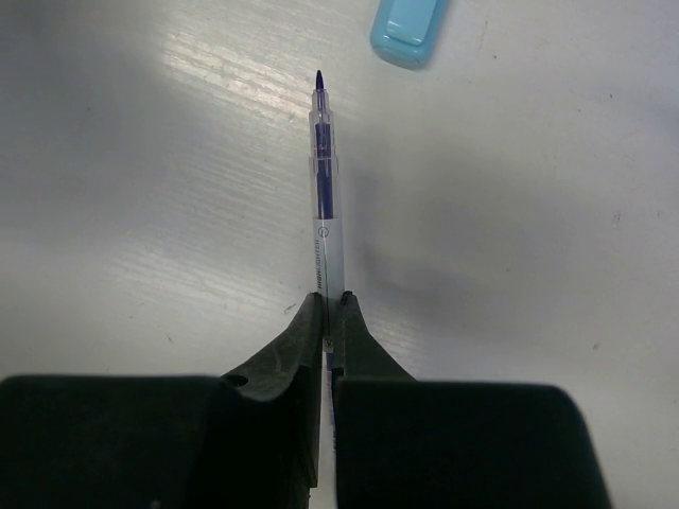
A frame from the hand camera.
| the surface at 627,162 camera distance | 18 cm. |
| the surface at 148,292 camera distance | 19 cm. |
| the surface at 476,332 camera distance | 19 cm. |
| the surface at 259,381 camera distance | 7 cm. |
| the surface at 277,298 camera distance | 19 cm. |
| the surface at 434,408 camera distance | 3 cm. |
